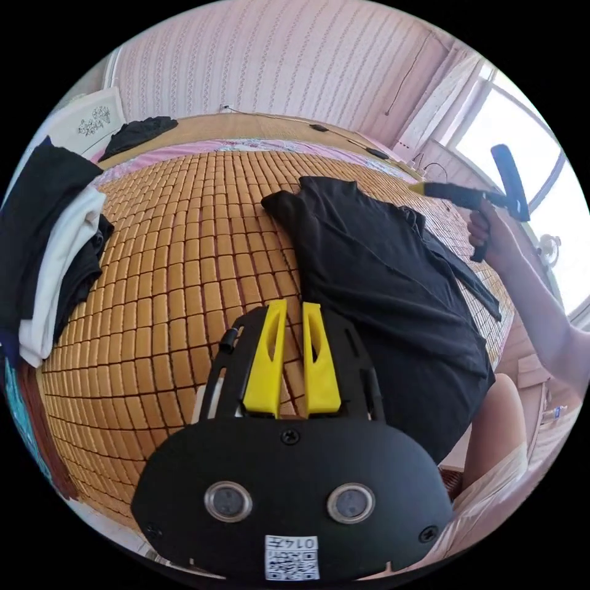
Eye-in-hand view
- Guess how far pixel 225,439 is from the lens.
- 4.2 centimetres
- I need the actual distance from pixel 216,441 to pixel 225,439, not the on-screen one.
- 0.3 centimetres
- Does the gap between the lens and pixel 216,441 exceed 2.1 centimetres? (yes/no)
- yes
